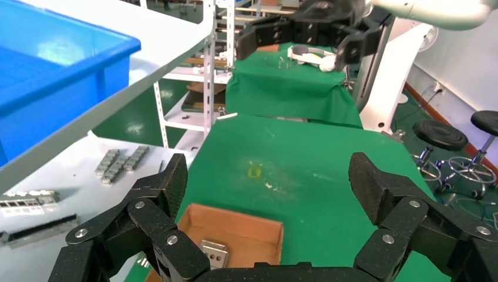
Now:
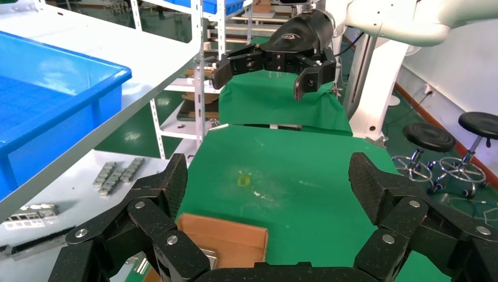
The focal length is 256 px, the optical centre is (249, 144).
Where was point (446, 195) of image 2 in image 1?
[453, 195]
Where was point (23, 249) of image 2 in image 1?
[20, 236]
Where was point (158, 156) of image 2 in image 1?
[162, 146]
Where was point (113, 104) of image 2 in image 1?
[119, 78]
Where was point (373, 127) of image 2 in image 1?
[381, 124]
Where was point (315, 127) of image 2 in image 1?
[324, 120]
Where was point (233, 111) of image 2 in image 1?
[241, 102]
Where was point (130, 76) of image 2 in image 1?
[138, 48]
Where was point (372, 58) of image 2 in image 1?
[384, 52]
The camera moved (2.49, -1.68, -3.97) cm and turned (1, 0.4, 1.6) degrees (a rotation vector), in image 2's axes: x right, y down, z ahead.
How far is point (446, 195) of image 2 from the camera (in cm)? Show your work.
In image 1: (453, 195)
Lens distortion: small
Without the rotation = (453, 195) rotated by (-1, -0.4, -1.6) degrees = (452, 194)
Parallax in x = 452 - 446 = 6 px, too small to triangulate
Depth by eye ≈ 194.9 cm
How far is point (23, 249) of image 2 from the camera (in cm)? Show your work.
In image 1: (20, 236)
Lens distortion: small
Without the rotation = (20, 236) rotated by (-1, -0.4, -1.6) degrees = (18, 248)
Parallax in x = 18 - 23 = -5 px, too small to triangulate
Depth by eye ≈ 59.2 cm
